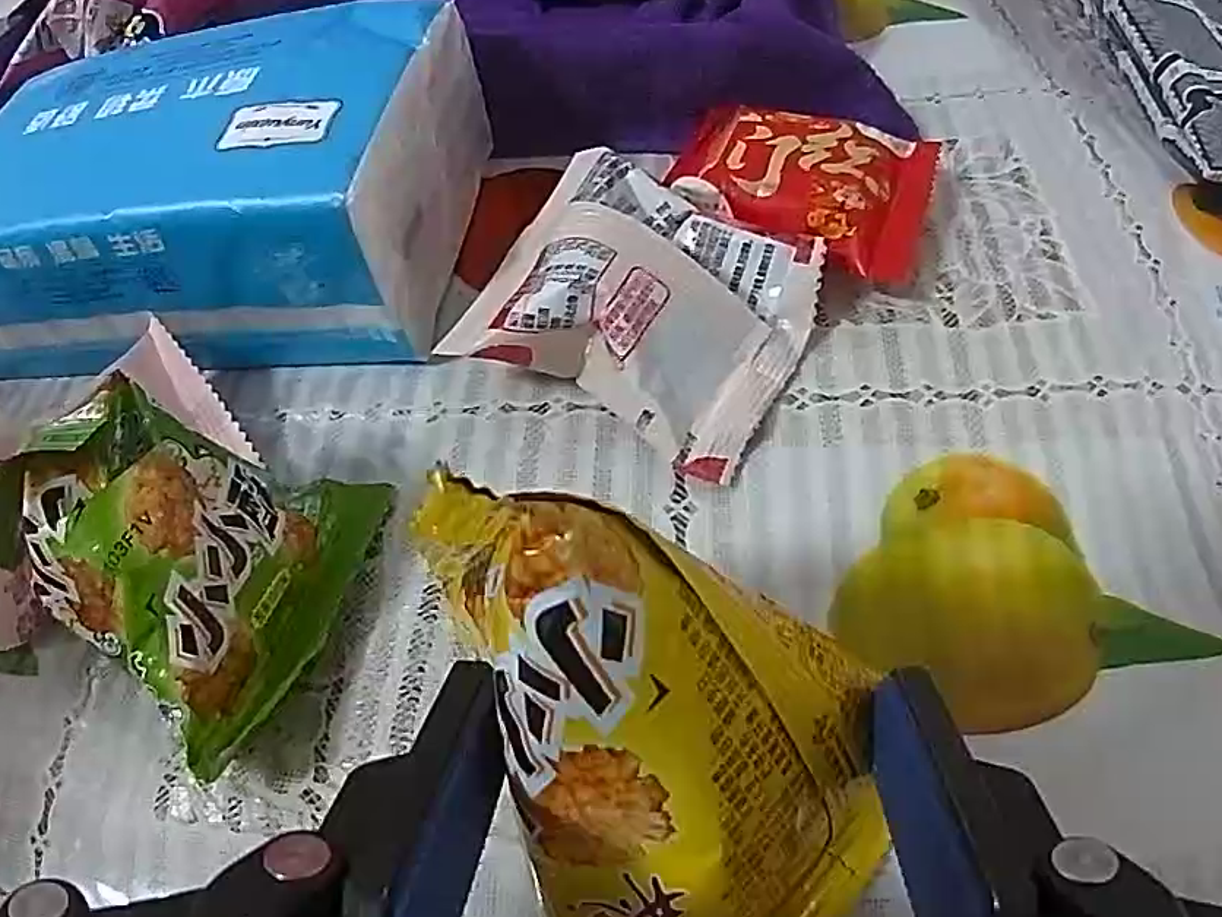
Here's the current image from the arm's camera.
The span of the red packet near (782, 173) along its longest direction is 6.2 centimetres.
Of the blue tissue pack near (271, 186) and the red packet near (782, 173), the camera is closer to the blue tissue pack.
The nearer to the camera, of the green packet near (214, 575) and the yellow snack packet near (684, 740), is the yellow snack packet.
